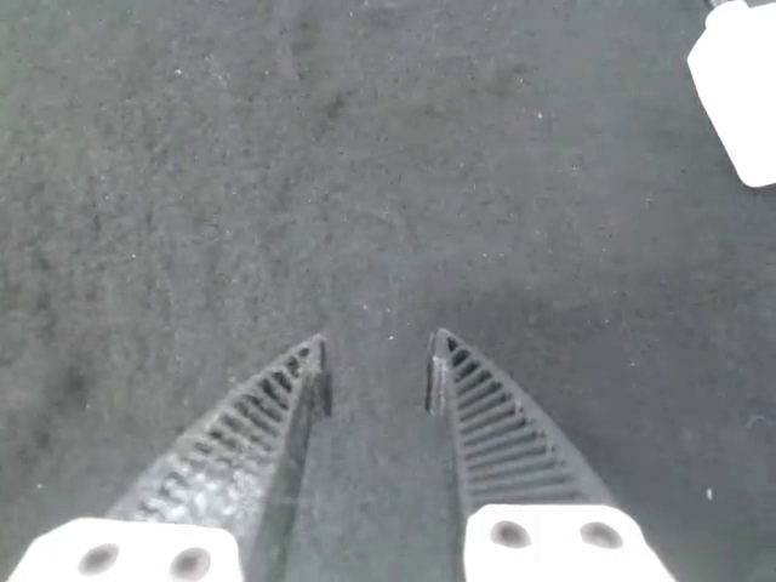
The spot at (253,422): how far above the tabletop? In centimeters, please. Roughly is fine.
6
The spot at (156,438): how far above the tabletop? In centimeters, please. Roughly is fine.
0
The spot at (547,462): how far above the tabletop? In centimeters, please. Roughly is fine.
6
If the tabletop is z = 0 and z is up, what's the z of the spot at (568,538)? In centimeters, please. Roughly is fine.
8
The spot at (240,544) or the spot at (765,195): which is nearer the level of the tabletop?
spot at (765,195)
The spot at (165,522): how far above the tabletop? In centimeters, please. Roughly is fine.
8
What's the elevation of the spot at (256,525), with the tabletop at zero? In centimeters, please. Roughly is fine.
8
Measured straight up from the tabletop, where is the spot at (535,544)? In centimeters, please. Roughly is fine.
8
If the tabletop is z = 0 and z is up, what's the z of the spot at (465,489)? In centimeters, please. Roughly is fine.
7
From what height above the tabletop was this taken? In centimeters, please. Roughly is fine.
16
